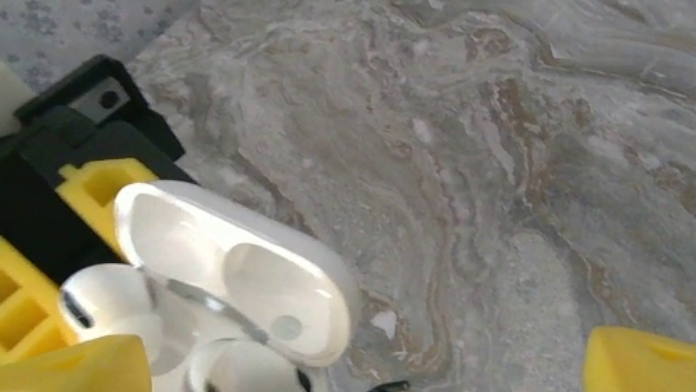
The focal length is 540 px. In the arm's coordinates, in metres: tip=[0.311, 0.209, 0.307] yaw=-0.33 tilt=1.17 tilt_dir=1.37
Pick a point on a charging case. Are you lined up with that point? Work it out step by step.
Charging case: at (181, 232)
Spot straight below the gripper: (366, 357)
Gap right in the picture ≈ -0.035 m
Gap up in the picture ≈ 0.026 m
Picture right, in the arm's axes = (cos(yaw), sin(yaw)) = (cos(-0.33), sin(-0.33)) = (0.946, -0.324)
Picture up, in the arm's axes = (-sin(yaw), cos(yaw)) = (0.324, 0.946)
Move = gap right * picture right + gap up * picture up = -0.035 * (0.946, -0.324) + 0.026 * (0.324, 0.946) = (-0.025, 0.036) m
Goal = tip + move = (0.311, 0.209) + (-0.025, 0.036) = (0.286, 0.245) m
Distance to move = sqrt((-0.025)^2 + 0.036^2) = 0.044 m
Lined up (within 0.02 m)? 0.044 >= 0.02, so no
